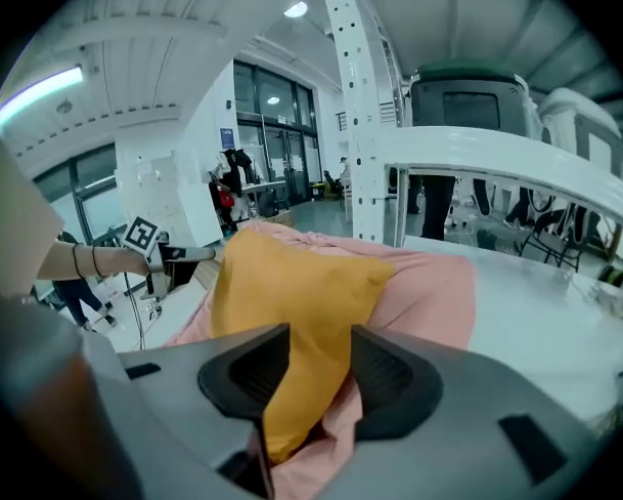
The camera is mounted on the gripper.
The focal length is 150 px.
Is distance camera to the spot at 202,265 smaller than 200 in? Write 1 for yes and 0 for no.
1
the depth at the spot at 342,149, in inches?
201.2 in
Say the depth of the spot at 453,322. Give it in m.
0.122 m
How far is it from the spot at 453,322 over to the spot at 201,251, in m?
0.431 m
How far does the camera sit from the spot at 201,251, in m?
0.290 m
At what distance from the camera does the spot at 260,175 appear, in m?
3.115 m
